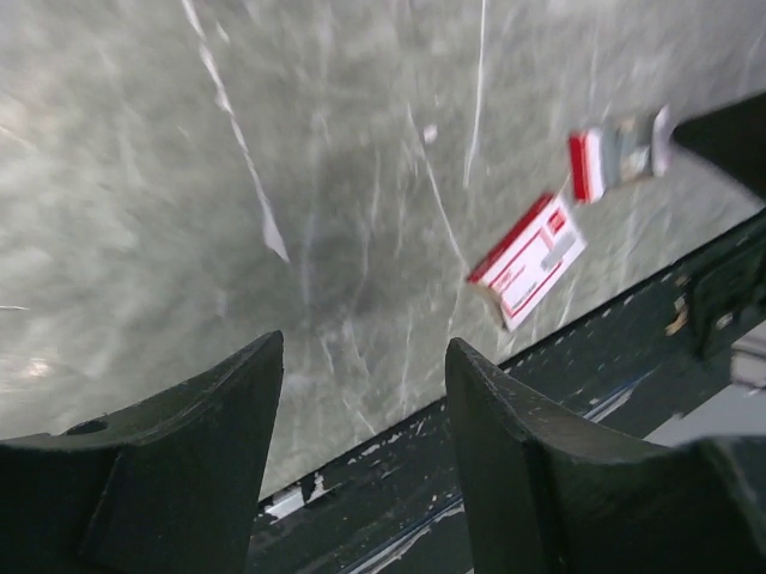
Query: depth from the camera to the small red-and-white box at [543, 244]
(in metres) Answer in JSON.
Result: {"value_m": 0.250}
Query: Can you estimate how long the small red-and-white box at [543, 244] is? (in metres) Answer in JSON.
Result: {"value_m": 0.064}
